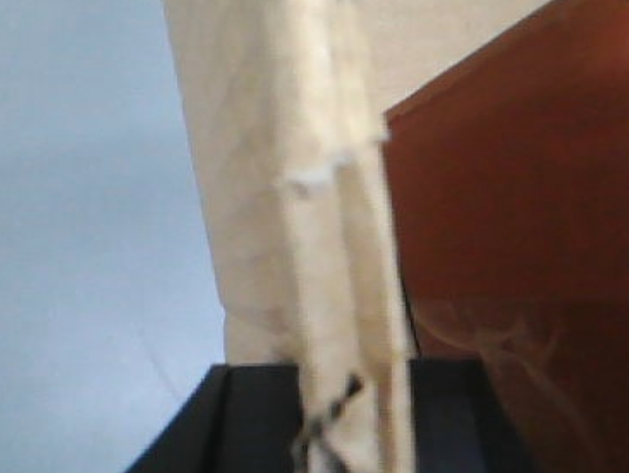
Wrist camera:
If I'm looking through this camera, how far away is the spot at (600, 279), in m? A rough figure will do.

About 0.17 metres from the camera.

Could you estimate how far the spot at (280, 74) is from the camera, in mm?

Somewhere near 83 millimetres.

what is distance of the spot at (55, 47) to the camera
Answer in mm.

1179 millimetres from the camera.

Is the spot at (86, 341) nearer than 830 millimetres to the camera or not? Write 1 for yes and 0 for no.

0

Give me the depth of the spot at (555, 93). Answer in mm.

I'd say 170 millimetres.

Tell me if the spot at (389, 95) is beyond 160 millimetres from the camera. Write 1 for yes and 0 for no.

1

